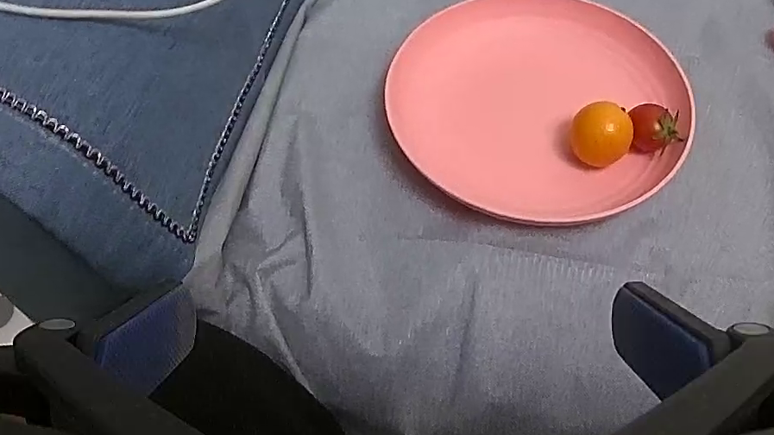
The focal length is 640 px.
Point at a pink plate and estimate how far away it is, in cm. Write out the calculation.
Position in the image: (494, 72)
Edge pixels: (384, 99), (693, 117)
Apparent size = √((693 - 384)² + (117 - 99)²) = 310 px
Actual size ≈ 19.7 cm
Depth = focal length × actual size / apparent size = 640 × 19.7 / 310 = 40.7 cm
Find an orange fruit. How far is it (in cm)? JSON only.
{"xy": [601, 133], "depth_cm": 36.4}
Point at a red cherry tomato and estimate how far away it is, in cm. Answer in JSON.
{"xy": [653, 128], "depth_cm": 36.9}
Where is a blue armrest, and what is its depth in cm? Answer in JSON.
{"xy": [122, 72], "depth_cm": 28.7}
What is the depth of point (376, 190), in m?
0.378
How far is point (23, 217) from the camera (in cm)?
23.9
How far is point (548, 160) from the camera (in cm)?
38.6
